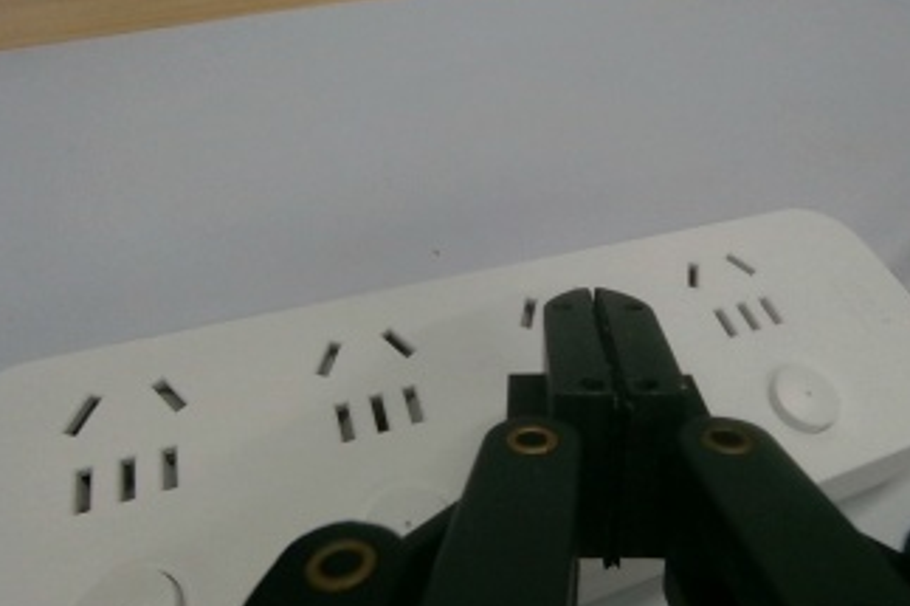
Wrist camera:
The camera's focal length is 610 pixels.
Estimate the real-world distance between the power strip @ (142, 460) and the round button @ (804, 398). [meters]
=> About 0.126 m.
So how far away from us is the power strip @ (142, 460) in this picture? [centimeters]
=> About 10.3 cm from the camera.
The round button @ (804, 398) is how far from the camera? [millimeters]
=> About 127 mm from the camera.
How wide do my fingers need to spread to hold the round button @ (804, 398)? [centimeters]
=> Maybe 1.5 cm.
